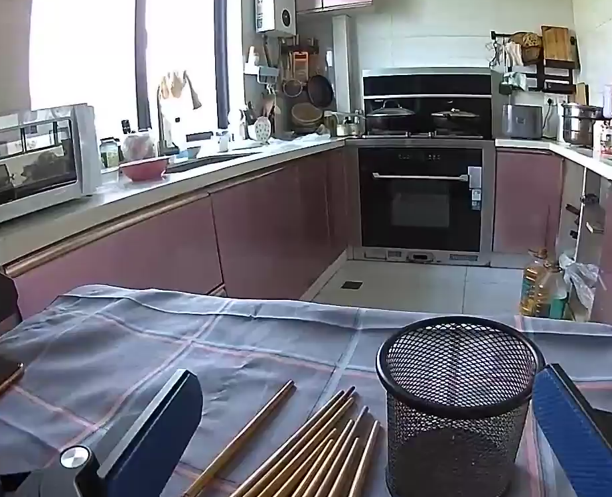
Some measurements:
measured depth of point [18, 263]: 0.661 metres
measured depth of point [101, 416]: 0.307 metres
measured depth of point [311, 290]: 2.155 metres
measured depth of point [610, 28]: 1.469 metres
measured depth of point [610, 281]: 1.035 metres
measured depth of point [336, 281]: 2.390 metres
